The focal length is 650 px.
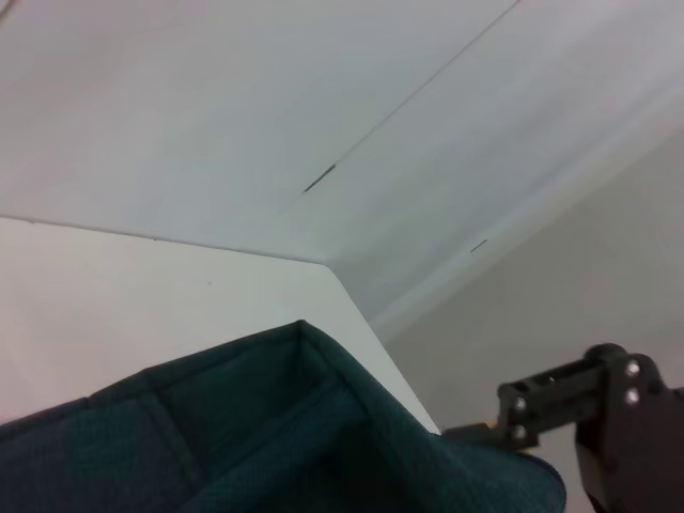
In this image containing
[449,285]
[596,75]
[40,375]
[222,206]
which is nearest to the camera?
[40,375]

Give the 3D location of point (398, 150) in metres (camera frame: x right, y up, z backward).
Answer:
(0.066, 0.116, -0.690)

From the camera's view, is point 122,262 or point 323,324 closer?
point 122,262

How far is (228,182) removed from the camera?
561mm

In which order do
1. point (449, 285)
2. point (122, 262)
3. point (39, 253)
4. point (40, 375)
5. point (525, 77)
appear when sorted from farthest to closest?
point (449, 285), point (525, 77), point (122, 262), point (39, 253), point (40, 375)

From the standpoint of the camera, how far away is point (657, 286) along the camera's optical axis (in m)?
1.357

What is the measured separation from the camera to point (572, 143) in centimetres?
100.3

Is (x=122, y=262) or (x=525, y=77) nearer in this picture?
(x=122, y=262)

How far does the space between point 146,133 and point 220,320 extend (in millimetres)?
196

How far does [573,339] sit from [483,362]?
0.196 m

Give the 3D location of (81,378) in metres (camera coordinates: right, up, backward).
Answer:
(-0.156, -0.073, -0.403)

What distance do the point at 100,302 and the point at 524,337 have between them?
44.83 inches

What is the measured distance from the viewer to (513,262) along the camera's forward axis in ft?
4.753

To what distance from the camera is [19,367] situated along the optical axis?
372mm

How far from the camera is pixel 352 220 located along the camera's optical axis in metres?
0.798

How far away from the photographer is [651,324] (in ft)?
4.464

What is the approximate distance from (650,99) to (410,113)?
1.912ft

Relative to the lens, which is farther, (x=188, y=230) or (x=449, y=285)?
(x=449, y=285)

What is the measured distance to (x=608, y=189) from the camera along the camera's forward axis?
1.386 m

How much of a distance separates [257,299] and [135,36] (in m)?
0.341

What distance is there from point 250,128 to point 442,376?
3.583 feet

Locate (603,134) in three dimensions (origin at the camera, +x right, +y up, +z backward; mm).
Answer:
(429, 201, -1053)

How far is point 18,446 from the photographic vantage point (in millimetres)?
308
